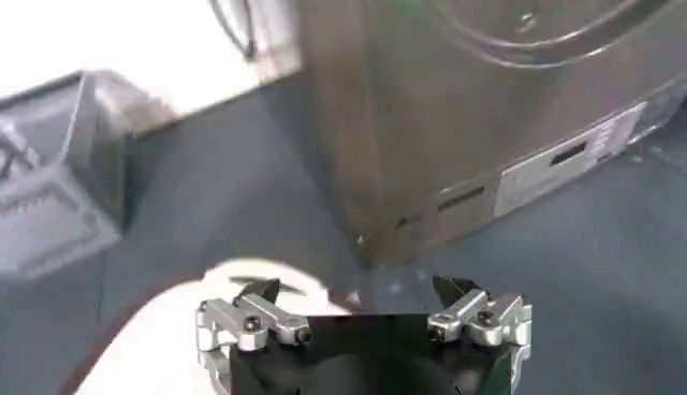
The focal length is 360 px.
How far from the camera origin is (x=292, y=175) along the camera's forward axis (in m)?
0.81

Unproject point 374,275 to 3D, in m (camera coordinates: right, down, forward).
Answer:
(0.049, 0.122, 0.590)

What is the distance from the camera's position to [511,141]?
481 millimetres

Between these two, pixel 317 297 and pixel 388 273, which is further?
pixel 388 273

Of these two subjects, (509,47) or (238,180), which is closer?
(509,47)

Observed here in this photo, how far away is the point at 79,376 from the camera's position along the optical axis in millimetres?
314

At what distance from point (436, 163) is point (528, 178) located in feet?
0.66

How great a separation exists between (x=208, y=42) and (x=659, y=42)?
974mm

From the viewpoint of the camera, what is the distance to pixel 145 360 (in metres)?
0.35

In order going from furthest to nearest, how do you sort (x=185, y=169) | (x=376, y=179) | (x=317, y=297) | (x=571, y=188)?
(x=185, y=169) > (x=571, y=188) > (x=376, y=179) > (x=317, y=297)

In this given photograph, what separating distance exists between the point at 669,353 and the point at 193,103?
1.16 metres

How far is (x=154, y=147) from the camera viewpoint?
0.99m

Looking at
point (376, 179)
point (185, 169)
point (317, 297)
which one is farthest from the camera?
point (185, 169)

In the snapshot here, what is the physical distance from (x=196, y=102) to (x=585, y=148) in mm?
994

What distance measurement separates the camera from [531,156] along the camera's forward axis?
523 mm

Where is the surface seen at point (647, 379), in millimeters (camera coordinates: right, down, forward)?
(358, 209, 417)

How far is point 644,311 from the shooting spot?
1.536ft

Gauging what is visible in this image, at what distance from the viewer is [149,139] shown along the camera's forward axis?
1029 mm

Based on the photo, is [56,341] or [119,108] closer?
[56,341]

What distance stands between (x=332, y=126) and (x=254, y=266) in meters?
0.18

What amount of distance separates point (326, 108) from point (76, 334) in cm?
60.8

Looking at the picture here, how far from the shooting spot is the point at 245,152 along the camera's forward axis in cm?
90.4

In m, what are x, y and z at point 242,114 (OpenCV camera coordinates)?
(-0.301, -0.258, 1.041)
